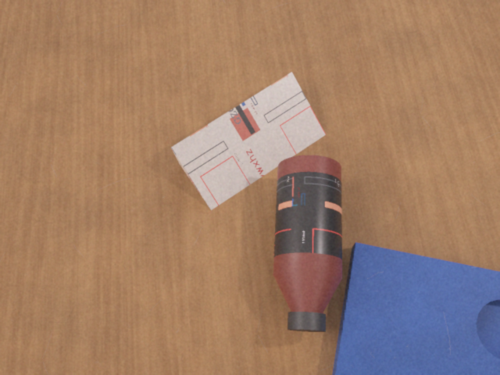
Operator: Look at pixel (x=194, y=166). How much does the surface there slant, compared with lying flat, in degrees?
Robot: approx. 32 deg
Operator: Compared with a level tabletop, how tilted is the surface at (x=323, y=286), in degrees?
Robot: approx. 42 deg
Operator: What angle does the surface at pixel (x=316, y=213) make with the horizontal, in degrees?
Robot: approx. 9 deg
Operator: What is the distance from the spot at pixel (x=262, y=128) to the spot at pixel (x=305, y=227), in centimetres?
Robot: approx. 12 cm
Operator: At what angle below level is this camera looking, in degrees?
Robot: approx. 70 deg
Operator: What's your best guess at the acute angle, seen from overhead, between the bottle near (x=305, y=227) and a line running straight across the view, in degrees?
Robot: approx. 87 deg
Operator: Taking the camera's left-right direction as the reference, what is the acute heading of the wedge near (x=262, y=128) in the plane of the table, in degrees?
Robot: approx. 34 deg
